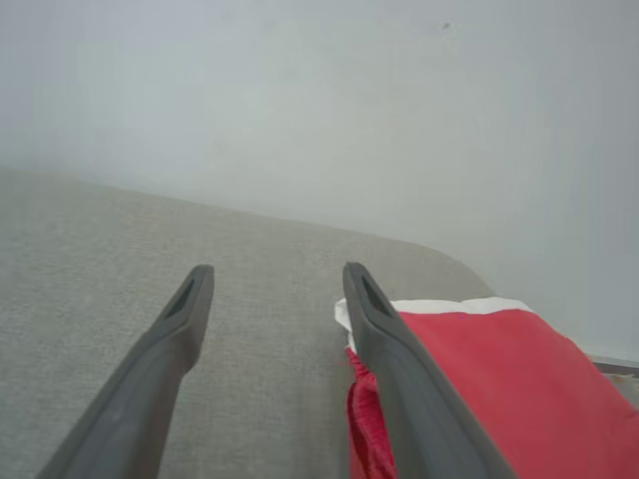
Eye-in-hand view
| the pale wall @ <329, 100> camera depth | 0.42 m. |
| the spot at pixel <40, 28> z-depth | 0.36 m. |
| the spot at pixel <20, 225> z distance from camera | 0.23 m. |
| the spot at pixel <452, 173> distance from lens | 0.47 m. |
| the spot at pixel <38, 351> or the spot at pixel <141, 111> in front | The spot at pixel <38, 351>. |
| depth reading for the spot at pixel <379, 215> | 0.50 m. |
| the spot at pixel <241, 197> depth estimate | 0.48 m. |
